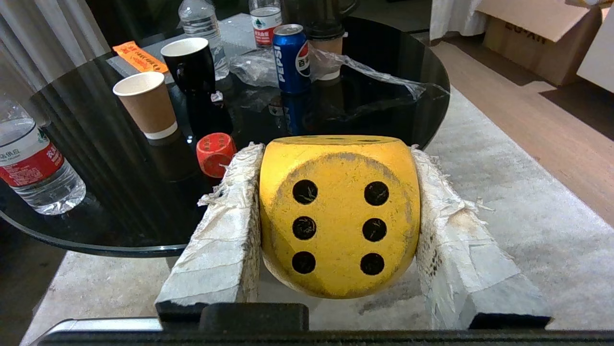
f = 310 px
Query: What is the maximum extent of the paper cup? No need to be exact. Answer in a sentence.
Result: At full length, the paper cup measures close to 115 mm.
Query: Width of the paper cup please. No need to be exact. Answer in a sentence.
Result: The paper cup has a width of 69 mm.
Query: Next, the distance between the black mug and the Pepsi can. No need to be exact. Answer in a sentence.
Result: The actual distance between the black mug and the Pepsi can is close to 193 mm.
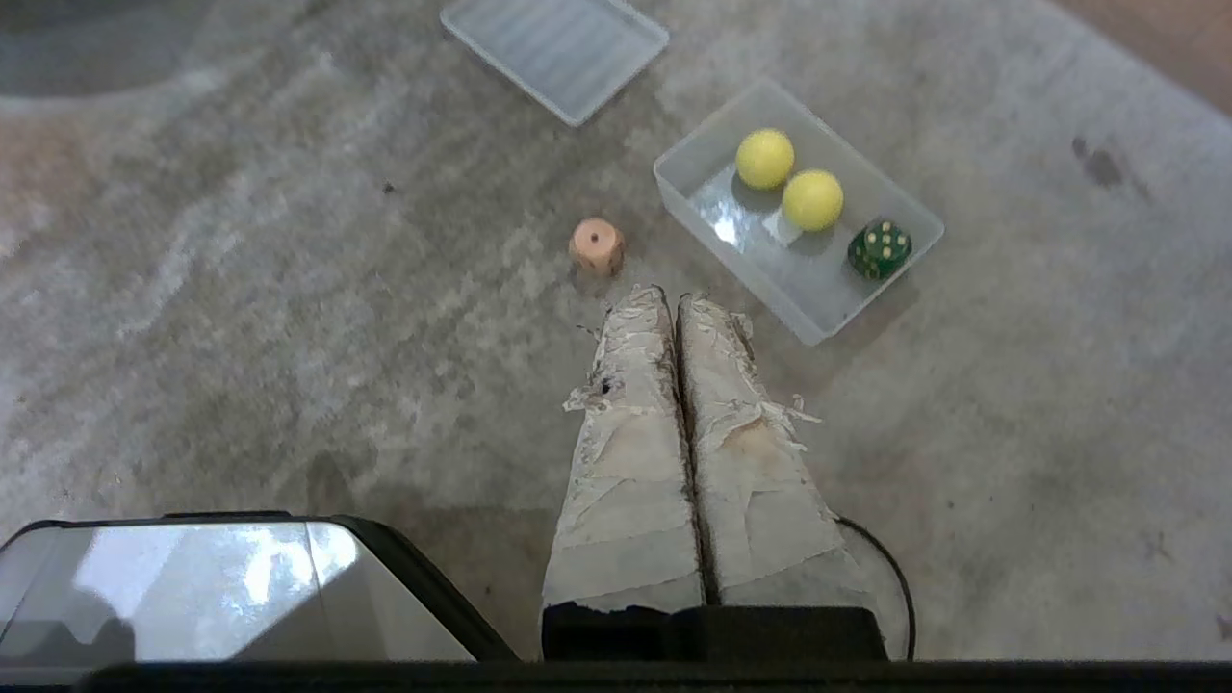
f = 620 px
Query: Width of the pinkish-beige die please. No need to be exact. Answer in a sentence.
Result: The pinkish-beige die has a width of 63 mm.
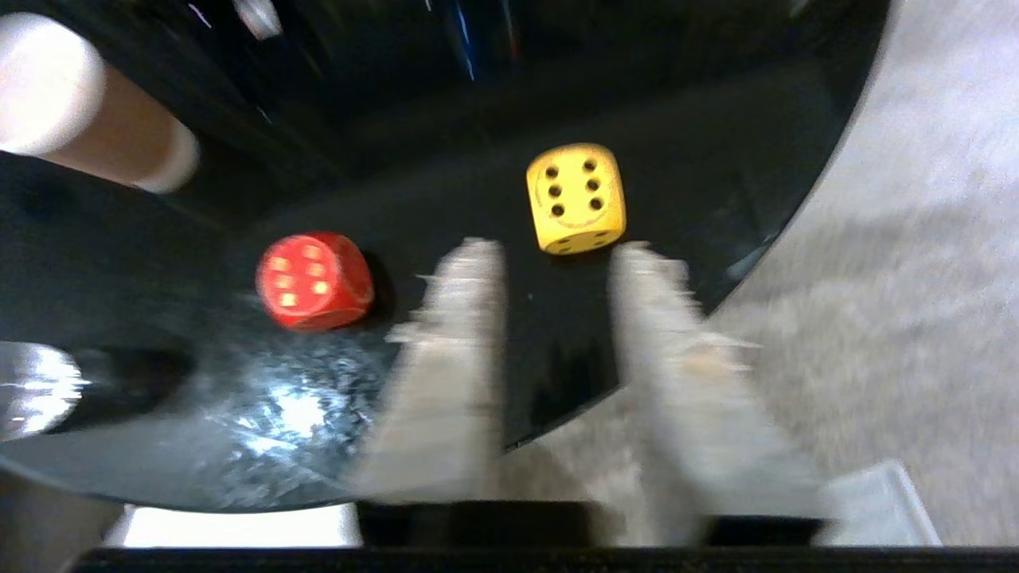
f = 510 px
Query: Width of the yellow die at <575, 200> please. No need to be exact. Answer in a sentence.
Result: The yellow die at <575, 200> has a width of 54 mm.
